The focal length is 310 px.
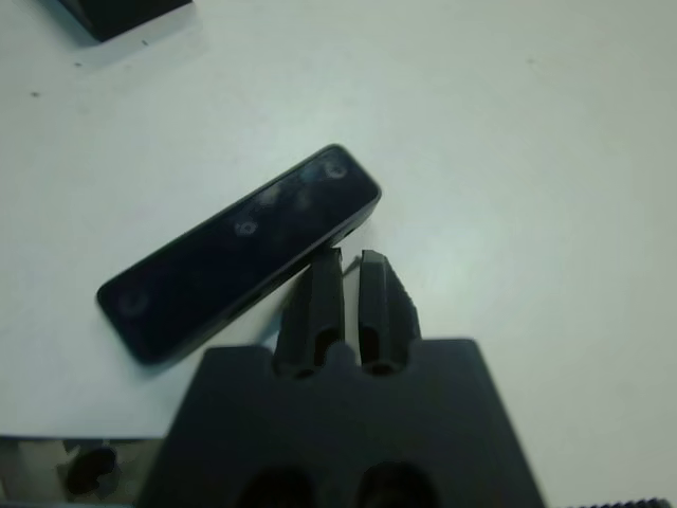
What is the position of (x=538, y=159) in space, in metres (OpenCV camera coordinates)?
(0.093, -0.055, 0.154)

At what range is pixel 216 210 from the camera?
0.387 feet

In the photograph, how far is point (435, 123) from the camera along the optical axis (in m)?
0.150

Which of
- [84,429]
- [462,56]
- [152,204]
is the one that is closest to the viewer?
[84,429]

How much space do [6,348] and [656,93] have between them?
1.116ft

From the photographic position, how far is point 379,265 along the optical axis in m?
0.101

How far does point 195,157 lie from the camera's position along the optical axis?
12.3cm

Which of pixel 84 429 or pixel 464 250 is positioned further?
pixel 464 250

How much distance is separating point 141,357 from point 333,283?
5.7 cm

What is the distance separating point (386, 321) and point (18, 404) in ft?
0.366

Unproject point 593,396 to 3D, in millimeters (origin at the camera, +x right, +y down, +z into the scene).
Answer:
(97, 50, 123)

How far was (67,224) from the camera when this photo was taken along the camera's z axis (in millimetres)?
106

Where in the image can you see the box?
(121, 12)

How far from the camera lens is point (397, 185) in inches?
5.37

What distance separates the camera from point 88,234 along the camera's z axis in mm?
107

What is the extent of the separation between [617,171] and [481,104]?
79 millimetres

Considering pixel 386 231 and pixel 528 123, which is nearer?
pixel 386 231

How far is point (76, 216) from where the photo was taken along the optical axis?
0.108 m
